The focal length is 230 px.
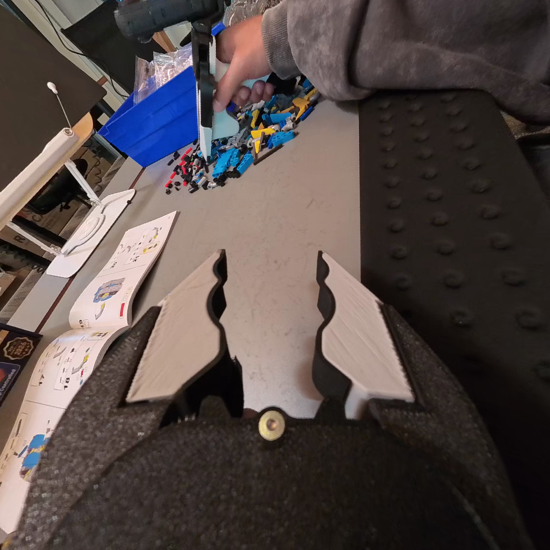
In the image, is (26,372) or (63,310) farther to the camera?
(63,310)

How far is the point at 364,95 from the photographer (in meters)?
0.243

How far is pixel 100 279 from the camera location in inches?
13.67

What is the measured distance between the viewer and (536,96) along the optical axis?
17.6 cm

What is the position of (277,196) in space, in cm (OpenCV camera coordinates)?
(0.2, -9.1, 26.8)

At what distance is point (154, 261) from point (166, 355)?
27.8cm

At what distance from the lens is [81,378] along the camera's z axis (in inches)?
9.38

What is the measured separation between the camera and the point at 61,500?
4.4cm

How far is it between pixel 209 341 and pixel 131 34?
14.87 inches

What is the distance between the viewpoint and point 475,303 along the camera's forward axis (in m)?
0.115

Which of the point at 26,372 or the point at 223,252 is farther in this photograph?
the point at 26,372

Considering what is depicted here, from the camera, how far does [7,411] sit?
29.9 centimetres

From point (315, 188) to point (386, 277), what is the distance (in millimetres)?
139

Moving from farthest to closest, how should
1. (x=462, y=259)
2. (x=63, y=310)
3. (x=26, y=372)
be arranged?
(x=63, y=310) → (x=26, y=372) → (x=462, y=259)

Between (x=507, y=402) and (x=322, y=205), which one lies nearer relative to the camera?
(x=507, y=402)

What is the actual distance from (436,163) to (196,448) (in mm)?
211

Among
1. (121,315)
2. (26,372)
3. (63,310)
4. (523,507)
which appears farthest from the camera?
(63,310)

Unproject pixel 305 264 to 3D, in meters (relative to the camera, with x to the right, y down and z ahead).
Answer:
(0.027, -0.009, 0.202)

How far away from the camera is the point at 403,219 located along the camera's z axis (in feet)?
0.513

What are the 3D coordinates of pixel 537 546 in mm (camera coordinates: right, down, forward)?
(85, 89, 76)

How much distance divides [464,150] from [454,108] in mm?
52

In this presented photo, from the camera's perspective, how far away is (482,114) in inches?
6.73

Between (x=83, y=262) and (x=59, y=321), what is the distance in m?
0.119
